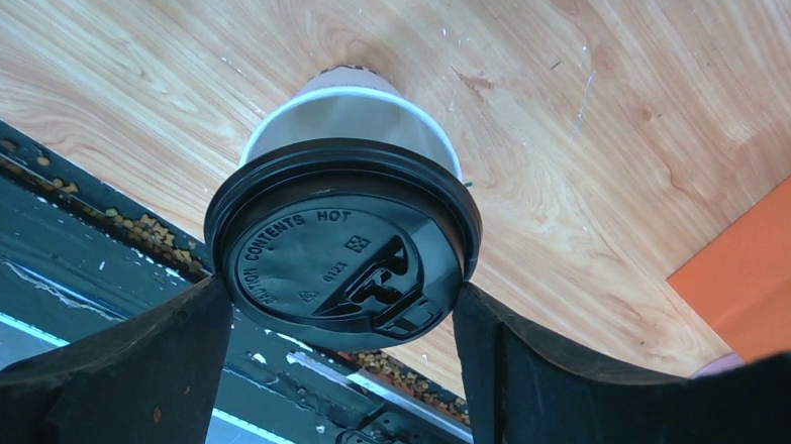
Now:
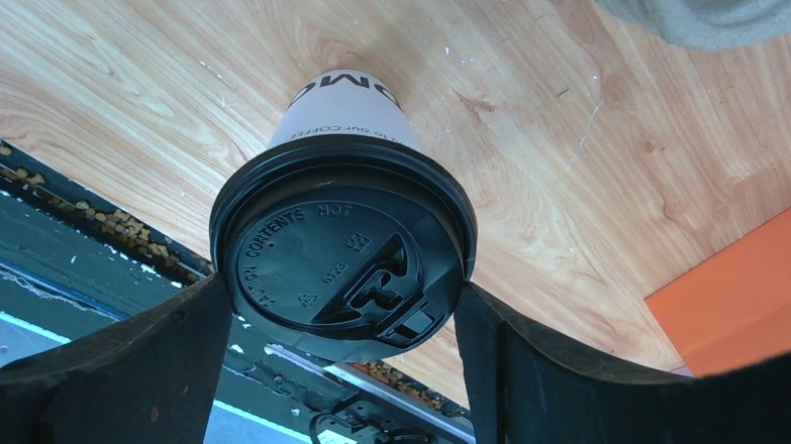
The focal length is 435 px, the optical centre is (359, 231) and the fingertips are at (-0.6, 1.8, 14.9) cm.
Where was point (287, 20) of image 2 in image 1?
[298, 14]
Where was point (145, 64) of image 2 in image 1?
[173, 63]
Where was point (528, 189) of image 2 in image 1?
[535, 165]
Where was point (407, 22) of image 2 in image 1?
[406, 8]
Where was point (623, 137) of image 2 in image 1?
[620, 106]
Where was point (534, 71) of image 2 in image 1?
[527, 46]
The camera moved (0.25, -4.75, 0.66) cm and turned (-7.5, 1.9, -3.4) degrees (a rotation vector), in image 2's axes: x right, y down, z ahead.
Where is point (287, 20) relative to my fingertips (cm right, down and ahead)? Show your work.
Same point in image 1: (298, 14)
Lens distortion: small
Corrected for the turn = (298, 14) rotated by (7.5, -1.9, 3.4) degrees = (294, -68)
Disparity in y = -68 − 20 = -88 px
Pixels from centre = -68 − 231 = -299 px
Depth = (focal length × move down − pixels from centre × move ahead) ÷ disparity = (435 × (-4.75) − (-299) × 0.66) ÷ (-88) = (-2066.25 − (-197.34)) ÷ (-88) = -1868.91 ÷ (-88) = 21.2 cm
Right of the camera = (x − centre x) × depth ÷ focal length = (287 − 359) × 21.2 ÷ 435 = -3.5 cm
Down from the camera = (y − centre y) × depth ÷ focal length = (20 − 231) × 21.2 ÷ 435 = -10.3 cm
Offset = (right, down, depth) − fingertips = (-3.5, -10.3, 21.2) − (-0.6, 1.8, 14.9) = (-2.9, -12.1, 6.3) cm
Between the fingers? no
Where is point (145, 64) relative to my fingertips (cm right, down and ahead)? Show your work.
Same point in image 1: (173, 63)
Lens distortion: small
Corrected for the turn = (173, 63) rotated by (7.5, -1.9, 3.4) degrees = (156, -22)
Disparity in y = -22 − 64 = -86 px
Pixels from centre = -22 − 231 = -253 px
Depth = (focal length × move down − pixels from centre × move ahead) ÷ disparity = (435 × (-4.75) − (-253) × 0.66) ÷ (-86) = (-2066.25 − (-166.98)) ÷ (-86) = -1899.27 ÷ (-86) = 22.1 cm
Right of the camera ≈ -11.0 cm
Down from the camera ≈ -8.6 cm
Offset = (right, down, depth) − fingertips = (-11.0, -8.6, 22.1) − (-0.6, 1.8, 14.9) = (-10.4, -10.4, 7.2) cm
Between the fingers? no
